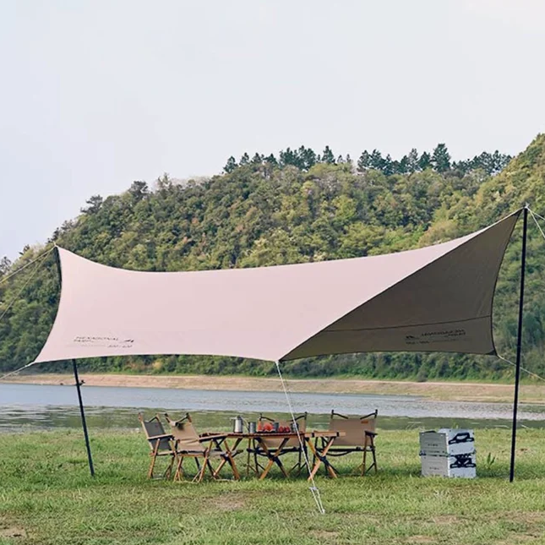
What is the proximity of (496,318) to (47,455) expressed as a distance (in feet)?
99.8

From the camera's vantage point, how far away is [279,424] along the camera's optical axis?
323 inches

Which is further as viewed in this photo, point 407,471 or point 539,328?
point 539,328

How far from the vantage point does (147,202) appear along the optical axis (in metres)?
55.0

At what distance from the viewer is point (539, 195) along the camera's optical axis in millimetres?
41118

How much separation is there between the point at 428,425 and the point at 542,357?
1995 cm

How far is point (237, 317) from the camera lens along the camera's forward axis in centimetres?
811

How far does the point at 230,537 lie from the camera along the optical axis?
5.22m

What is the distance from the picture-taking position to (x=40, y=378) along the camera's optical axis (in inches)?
1768

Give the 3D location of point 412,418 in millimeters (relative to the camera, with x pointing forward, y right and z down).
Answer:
(21043, 2868, 2988)

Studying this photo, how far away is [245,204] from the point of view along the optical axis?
2115 inches

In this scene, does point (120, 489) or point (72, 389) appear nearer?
point (120, 489)

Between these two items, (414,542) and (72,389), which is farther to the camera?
(72,389)

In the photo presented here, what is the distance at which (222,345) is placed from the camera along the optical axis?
769 cm

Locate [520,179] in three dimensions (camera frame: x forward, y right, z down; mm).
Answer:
(45011, 10783, -4047)

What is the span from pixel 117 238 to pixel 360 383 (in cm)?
1716

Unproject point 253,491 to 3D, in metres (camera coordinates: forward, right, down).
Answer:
(7.24, -0.14, 1.54)

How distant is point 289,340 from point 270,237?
41.8 metres

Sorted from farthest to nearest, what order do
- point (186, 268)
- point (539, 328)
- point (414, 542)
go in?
1. point (186, 268)
2. point (539, 328)
3. point (414, 542)

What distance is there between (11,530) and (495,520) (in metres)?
2.72

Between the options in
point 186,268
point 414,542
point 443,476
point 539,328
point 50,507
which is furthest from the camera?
point 186,268

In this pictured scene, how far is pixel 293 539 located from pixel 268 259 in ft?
137

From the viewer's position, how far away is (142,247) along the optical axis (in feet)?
161
